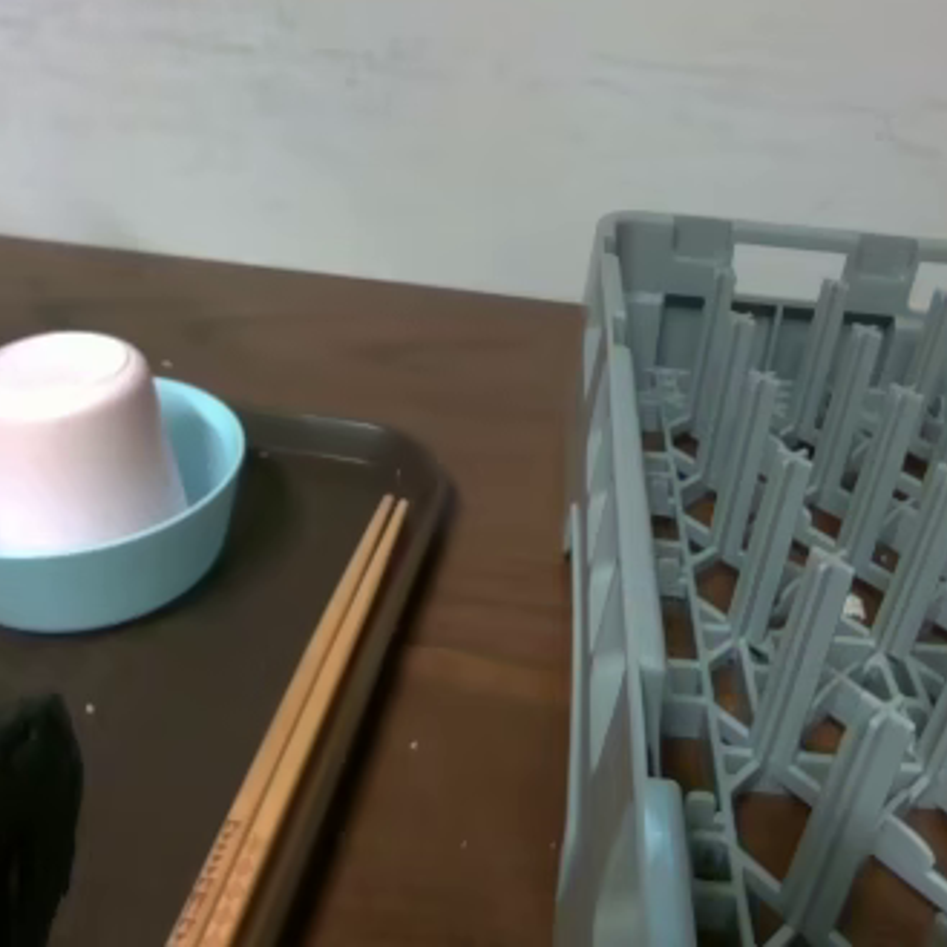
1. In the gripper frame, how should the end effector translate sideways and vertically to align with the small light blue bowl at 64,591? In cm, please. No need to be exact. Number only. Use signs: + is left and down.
15, 11
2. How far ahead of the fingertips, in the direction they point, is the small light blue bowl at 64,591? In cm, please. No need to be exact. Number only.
18
